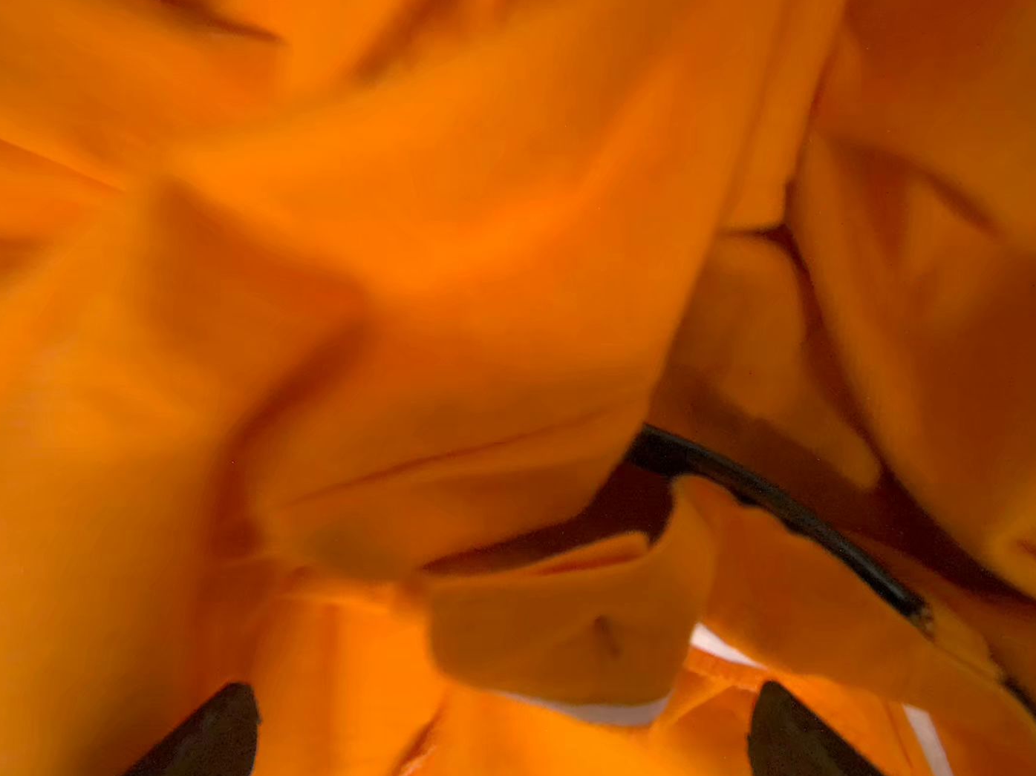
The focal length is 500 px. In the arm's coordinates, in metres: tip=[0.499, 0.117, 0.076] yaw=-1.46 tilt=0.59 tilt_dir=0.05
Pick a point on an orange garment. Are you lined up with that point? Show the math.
Orange garment: pixel (161, 310)
Spot straight below the gripper: (504, 704)
Gap right in the image ≈ -0.051 m
Gap up in the image ≈ 0.062 m
Image right, in the arm's axes = (cos(yaw), sin(yaw)) = (cos(-1.46), sin(-1.46)) = (0.111, -0.994)
Image up, in the arm's axes = (-sin(yaw), cos(yaw)) = (0.994, 0.111)
Move = gap right × image right + gap up × image up = -0.051 × (0.111, -0.994) + 0.062 × (0.994, 0.111) = (0.056, 0.058) m
New position = tip + move = (0.499, 0.117) + (0.056, 0.058) = (0.555, 0.175) m
Length of the move = √(0.056² + 0.058²) = 0.081 m
Lined up (within 0.02 m)? 0.081 ≥ 0.02, so no
